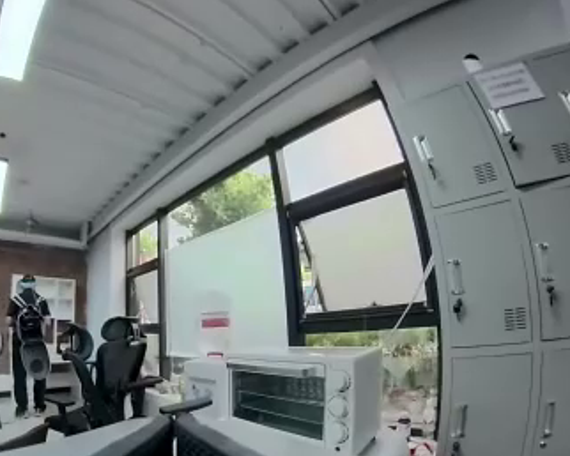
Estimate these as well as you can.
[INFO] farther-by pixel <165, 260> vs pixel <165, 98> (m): 0.87
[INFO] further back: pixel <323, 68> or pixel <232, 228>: pixel <232, 228>
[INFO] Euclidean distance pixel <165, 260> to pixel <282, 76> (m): 2.22
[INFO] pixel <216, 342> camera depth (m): 1.57
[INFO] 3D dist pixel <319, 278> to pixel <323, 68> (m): 1.46
